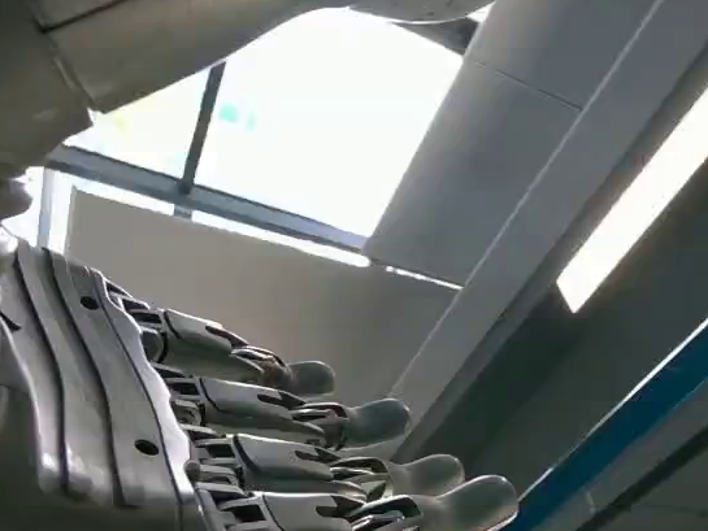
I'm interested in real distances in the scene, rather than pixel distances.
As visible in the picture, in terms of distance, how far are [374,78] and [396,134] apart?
0.358 metres

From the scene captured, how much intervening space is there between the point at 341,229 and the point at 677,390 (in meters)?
2.398

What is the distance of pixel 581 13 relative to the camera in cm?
262.7

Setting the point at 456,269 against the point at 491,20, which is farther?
the point at 456,269

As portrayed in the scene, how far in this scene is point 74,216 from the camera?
338.3 cm

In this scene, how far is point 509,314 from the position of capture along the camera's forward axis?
386.9cm

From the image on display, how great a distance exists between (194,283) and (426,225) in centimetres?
155.4

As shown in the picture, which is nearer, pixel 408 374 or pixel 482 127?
pixel 482 127

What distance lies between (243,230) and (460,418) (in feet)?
7.463

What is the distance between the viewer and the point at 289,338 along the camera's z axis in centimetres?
412.2

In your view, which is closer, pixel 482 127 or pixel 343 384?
pixel 482 127

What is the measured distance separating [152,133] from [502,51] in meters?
1.975

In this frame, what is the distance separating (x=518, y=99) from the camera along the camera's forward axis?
2.934 meters

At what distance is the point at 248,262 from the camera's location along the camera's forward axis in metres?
3.670

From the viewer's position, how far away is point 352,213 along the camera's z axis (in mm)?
3651

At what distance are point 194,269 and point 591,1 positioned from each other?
2.708 m

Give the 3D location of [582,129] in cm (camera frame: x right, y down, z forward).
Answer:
(124.7, -74.4, 299.5)

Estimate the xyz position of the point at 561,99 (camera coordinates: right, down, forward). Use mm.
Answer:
(1106, -884, 2931)

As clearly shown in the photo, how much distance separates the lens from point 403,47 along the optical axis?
9.625ft

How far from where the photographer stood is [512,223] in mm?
3428

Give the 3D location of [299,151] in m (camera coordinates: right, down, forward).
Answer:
(-0.313, -0.669, 3.347)
